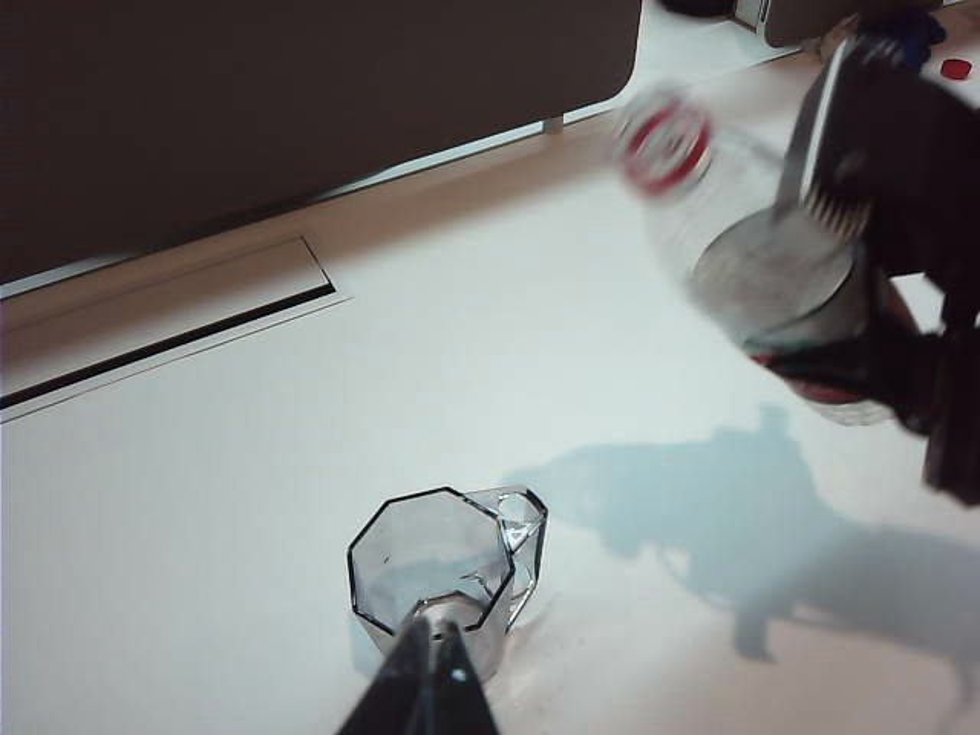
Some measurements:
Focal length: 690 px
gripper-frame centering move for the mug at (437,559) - Left by 1.2 inches; down by 8.0 inches.
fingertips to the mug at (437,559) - 12.0 inches.
